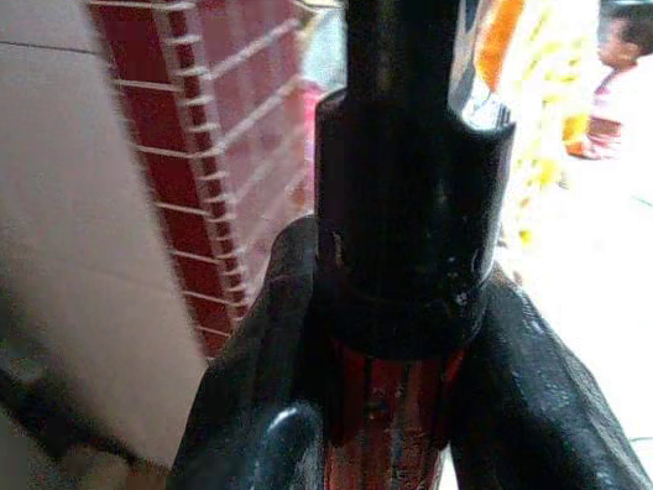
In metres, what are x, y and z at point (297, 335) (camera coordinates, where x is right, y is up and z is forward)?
(-0.004, -0.012, 0.064)

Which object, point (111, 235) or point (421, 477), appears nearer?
point (421, 477)

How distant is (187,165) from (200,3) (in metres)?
0.111

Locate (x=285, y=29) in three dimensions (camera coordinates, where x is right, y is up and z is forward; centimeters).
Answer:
(-3.6, 18.8, 43.3)

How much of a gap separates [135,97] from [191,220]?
0.104 m

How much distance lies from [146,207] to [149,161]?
0.055 m

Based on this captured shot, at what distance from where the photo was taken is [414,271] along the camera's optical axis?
57 millimetres

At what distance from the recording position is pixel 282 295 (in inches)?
2.74

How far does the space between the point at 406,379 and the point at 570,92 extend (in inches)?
46.01

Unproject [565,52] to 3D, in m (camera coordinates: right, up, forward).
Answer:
(0.486, 0.391, 0.988)

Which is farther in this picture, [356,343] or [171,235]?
[171,235]

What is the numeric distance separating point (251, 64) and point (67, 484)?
749 millimetres

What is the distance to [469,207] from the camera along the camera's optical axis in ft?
0.180

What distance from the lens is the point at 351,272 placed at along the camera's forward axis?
0.198 feet

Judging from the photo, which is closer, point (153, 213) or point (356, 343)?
point (356, 343)

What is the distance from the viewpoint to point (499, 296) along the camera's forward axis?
6.9 cm

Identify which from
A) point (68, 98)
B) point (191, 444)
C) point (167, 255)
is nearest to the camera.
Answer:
point (191, 444)

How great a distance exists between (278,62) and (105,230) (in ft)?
0.740

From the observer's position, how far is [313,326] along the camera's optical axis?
6.7 centimetres

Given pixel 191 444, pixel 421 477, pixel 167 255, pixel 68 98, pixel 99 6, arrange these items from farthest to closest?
pixel 167 255 > pixel 68 98 > pixel 99 6 > pixel 421 477 > pixel 191 444

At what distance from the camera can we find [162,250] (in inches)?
18.06

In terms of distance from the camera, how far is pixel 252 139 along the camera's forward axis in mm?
414

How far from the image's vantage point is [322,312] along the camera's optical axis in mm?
68
